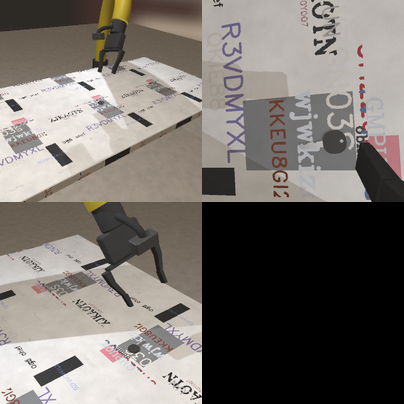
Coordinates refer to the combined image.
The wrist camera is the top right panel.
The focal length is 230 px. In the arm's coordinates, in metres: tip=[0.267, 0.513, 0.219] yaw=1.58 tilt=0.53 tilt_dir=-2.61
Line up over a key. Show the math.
Key: pixel (329, 142)
Going straight down, the gripper lands at: (313, 137)
Error right in the image ≈ 0.017 m
Error up in the image ≈ -0.005 m
Image right, in the arm's axes = (cos(yaw), sin(yaw)) = (cos(1.58), sin(1.58)) = (-0.009, 1.000)
Image up, in the arm's axes = (-sin(yaw), cos(yaw)) = (-1.000, -0.009)
Move = error right * image right + error up * image up = 0.017 * (-0.009, 1.000) + (-0.005) * (-1.000, -0.009) = (0.005, 0.017) m
New position = tip + move = (0.267, 0.513) + (0.005, 0.017) = (0.272, 0.530) m
Length of the move = sqrt(0.005^2 + 0.017^2) = 0.018 m
Already lined up (within 0.02 m)? 0.018 < 0.02, so yes
